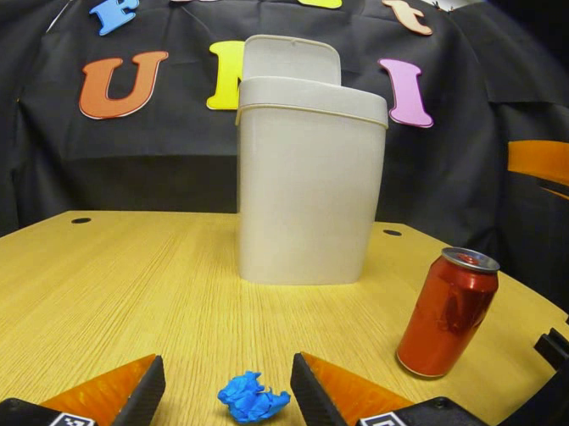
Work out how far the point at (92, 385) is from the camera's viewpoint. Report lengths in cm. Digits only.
7.1

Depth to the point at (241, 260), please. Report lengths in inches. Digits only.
13.4

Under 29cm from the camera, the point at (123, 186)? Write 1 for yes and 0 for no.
0

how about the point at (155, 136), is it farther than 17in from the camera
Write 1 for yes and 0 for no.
1

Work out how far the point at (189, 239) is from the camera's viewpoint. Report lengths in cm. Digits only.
47.6

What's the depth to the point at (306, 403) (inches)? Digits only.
4.0

